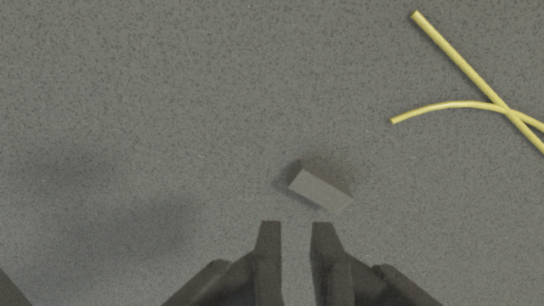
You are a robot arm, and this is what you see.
Give me the fingertip distance to point [115, 139].
A: 20 cm
B: 10 cm
C: 5 cm
D: 3 cm
A
To center point [19, 280] on the gripper's axis, what sideways and vertical motion is required?
A: 32 cm to the right / 18 cm up
B: 32 cm to the left / 18 cm down
C: 32 cm to the left / 18 cm up
D: 32 cm to the right / 18 cm down
B
How much must you move, and which ways, to put your fingers on point [297, 119]?
1 cm to the right / 2 cm up / 13 cm forward
tcp to point [19, 280] along the approach axis, how far
A: 12 cm
B: 7 cm
C: 22 cm
A
